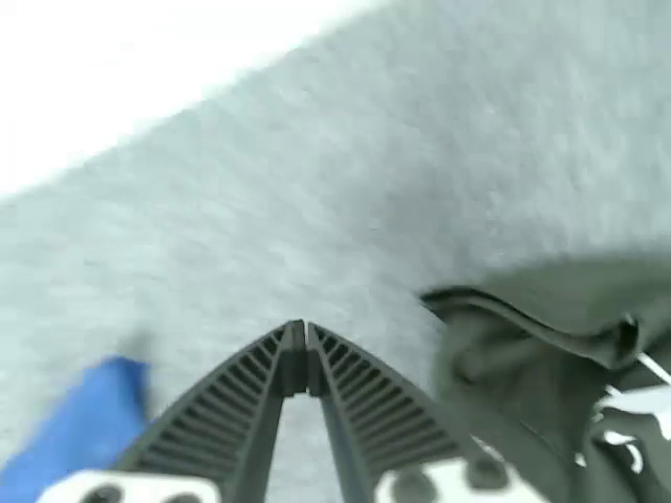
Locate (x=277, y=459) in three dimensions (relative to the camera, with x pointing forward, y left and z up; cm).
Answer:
(25.0, 3.0, -10.9)

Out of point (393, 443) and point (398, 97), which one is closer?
point (393, 443)

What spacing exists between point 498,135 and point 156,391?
0.242 m

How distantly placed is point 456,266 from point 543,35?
145mm

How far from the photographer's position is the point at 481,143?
267 mm

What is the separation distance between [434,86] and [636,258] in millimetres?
143

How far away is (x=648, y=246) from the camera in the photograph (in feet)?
0.786

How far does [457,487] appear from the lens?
7.2 centimetres

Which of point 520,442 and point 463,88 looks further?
point 463,88

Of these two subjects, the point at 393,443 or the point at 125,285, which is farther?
the point at 125,285

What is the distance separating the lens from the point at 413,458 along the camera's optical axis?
8.2cm

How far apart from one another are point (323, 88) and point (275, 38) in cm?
5.1

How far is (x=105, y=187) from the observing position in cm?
31.1

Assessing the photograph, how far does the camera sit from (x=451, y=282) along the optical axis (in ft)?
0.833

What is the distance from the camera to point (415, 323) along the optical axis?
253 millimetres

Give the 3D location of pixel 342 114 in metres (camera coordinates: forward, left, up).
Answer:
(0.288, -0.005, 0.084)

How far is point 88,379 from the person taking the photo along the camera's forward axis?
0.246 metres
